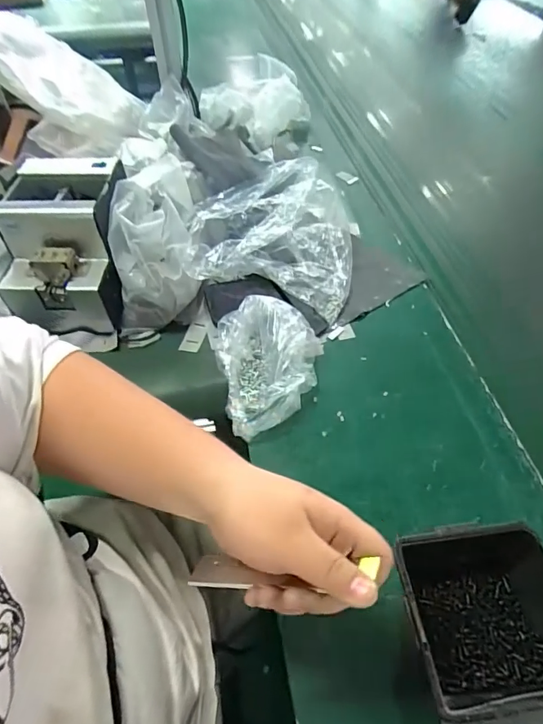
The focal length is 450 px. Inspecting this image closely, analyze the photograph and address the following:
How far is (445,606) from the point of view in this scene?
38.0 cm

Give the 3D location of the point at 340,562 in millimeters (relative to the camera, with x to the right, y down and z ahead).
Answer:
(40, 116, 260)

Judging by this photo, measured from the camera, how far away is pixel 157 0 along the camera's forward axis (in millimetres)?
696

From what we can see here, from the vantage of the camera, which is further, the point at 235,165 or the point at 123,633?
the point at 235,165

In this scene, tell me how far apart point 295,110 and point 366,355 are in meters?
0.596

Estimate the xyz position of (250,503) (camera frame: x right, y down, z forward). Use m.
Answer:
(-0.013, 0.089, 0.281)

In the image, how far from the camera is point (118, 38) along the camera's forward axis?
1.716m

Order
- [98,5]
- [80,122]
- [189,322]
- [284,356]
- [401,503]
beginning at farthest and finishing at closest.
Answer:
[98,5] → [80,122] → [189,322] → [284,356] → [401,503]

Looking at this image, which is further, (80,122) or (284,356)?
(80,122)

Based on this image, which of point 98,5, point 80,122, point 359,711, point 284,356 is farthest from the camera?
point 98,5

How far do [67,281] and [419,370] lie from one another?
1.431 ft

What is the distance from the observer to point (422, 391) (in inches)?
20.67

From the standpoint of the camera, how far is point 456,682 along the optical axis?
1.133ft

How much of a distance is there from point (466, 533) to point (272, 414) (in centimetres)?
21.5

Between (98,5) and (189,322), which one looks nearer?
(189,322)

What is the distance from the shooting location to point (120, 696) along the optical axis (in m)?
0.313

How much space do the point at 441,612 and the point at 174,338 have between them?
1.358ft

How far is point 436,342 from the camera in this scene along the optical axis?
1.883 feet

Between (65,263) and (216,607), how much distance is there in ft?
1.524

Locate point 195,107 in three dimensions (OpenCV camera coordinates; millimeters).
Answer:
(-142, -473, 832)

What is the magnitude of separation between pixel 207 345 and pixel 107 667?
0.358 metres

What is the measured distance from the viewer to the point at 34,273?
0.534 meters

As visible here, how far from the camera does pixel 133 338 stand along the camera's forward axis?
22.69 inches
